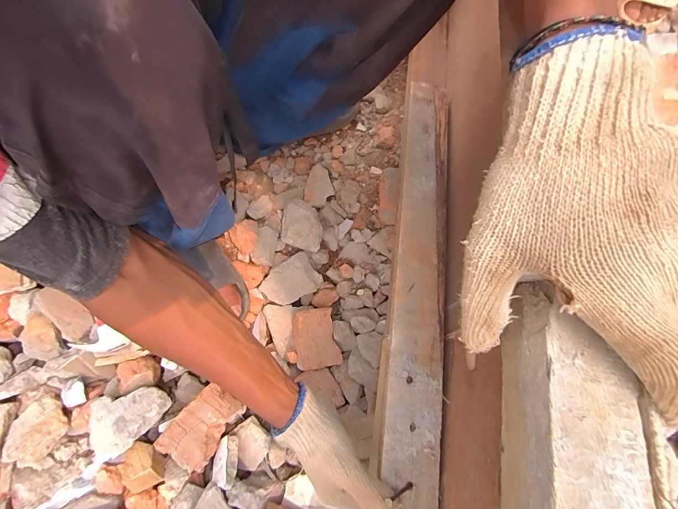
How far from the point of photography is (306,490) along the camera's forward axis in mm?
470

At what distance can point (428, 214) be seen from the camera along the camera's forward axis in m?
0.433

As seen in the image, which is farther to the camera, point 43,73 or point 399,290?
point 399,290

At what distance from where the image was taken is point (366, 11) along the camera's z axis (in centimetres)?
28.7

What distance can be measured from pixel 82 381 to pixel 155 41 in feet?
1.784

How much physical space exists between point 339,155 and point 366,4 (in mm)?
344

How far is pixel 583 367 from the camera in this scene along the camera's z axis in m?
0.169

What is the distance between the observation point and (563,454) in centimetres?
15.3

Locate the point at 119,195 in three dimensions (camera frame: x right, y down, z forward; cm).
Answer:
(-13.3, -3.6, 21.2)

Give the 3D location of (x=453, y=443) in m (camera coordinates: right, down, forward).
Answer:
(0.110, 0.182, 0.337)

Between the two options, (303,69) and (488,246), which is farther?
(303,69)

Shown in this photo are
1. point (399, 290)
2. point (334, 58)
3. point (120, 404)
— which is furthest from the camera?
point (120, 404)

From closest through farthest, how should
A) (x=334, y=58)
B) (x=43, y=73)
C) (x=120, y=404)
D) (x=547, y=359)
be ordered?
(x=43, y=73), (x=547, y=359), (x=334, y=58), (x=120, y=404)

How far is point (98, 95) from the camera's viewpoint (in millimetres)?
145

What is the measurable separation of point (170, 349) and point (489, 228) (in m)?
0.274

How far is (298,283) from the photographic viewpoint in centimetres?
54.3

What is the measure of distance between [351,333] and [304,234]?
0.552 ft

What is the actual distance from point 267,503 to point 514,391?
0.391 m

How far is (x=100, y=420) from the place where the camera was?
1.484 feet

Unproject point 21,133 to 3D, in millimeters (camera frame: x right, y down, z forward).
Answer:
(-142, -54, 157)

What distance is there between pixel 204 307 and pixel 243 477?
0.299m

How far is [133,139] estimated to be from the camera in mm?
164

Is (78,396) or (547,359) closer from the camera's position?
(547,359)
